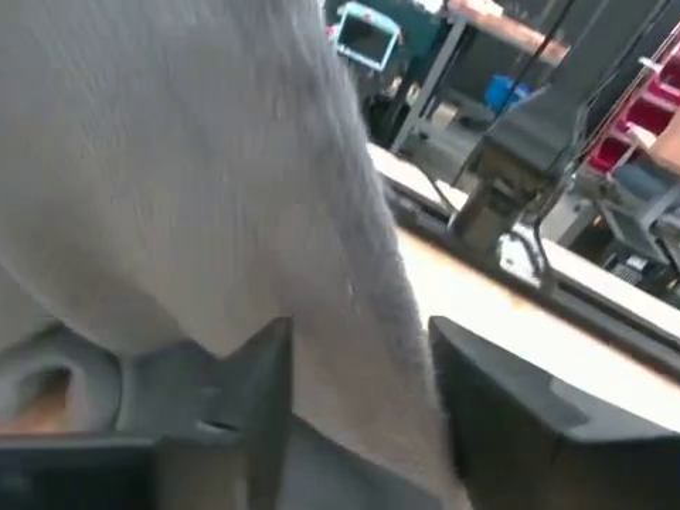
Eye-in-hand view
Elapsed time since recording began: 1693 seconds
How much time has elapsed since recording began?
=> 1693 seconds
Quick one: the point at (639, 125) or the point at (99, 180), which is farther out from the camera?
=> the point at (639, 125)
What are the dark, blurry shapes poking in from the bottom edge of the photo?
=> They are the jaws of the gripper.
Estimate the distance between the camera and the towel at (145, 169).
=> 4.3 inches
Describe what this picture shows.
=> A tilted, blurry close-up shows grey fabric in front of dark gripper jaws, with a pale tabletop, black equipment and a cluttered room behind it.
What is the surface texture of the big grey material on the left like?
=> Soft and fuzzy
